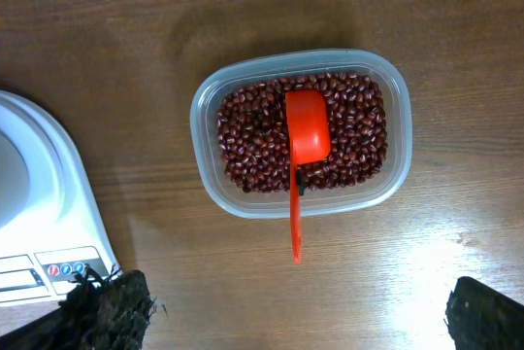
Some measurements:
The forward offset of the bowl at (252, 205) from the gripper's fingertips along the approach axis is 14.7 cm.
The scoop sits 15.9 cm from the gripper's fingertips.
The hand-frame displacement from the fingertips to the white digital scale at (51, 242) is 25.5 cm to the left, 12.2 cm down and 18.4 cm forward.
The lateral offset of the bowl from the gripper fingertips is 4.1 cm to the left.
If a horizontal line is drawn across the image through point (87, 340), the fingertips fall above it.
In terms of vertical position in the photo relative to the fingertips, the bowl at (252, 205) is further up.
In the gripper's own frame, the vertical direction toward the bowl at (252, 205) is down.
